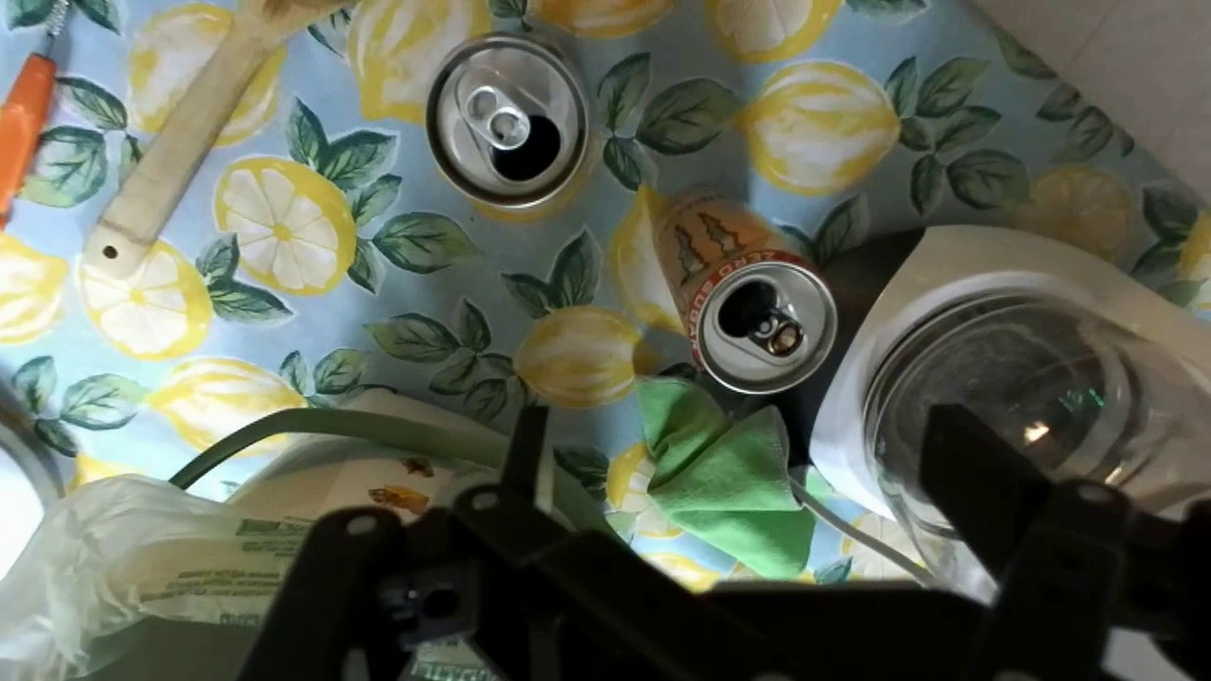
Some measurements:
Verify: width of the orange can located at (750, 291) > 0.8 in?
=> Yep
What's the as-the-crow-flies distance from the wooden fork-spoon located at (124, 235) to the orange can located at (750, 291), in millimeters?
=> 345 mm
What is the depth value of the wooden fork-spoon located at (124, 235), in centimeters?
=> 38.3 cm
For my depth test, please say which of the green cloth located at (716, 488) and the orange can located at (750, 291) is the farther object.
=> The green cloth
